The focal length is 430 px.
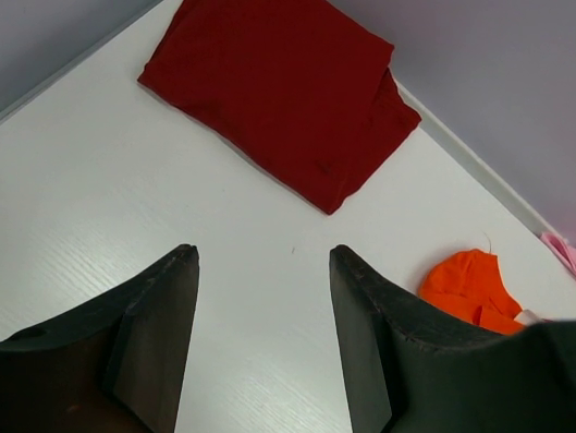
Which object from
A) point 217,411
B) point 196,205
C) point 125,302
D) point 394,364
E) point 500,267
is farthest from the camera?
point 500,267

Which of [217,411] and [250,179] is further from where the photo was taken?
[250,179]

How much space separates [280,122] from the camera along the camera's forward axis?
44.6cm

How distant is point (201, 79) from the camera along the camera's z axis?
0.42 m

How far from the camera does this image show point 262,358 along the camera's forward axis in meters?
0.40

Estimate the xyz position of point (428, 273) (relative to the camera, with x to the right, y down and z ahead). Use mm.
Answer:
(162, 65, 494)

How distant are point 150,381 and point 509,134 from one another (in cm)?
53.8

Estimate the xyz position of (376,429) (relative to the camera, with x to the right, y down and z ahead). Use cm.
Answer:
(1.7, 4.2, 8.4)

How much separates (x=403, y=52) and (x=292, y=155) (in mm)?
206

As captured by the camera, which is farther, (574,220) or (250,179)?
(574,220)

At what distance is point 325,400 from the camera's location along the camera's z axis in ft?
1.36

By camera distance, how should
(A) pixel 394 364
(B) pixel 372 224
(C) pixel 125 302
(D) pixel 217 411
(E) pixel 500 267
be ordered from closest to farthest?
(A) pixel 394 364 → (C) pixel 125 302 → (D) pixel 217 411 → (B) pixel 372 224 → (E) pixel 500 267

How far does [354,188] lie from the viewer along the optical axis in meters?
0.48

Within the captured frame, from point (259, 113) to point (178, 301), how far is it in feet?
1.12

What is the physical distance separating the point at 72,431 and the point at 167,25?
1.524ft

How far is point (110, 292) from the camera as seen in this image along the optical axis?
10.0cm

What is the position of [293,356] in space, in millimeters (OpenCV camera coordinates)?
(5, 134, 413)

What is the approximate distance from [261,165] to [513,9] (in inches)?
11.24

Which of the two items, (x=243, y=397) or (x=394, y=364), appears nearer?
(x=394, y=364)

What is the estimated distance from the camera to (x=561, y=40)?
1.313 feet

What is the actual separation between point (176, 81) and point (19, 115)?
0.15 m

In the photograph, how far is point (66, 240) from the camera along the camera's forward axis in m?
0.37

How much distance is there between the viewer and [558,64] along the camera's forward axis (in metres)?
0.42
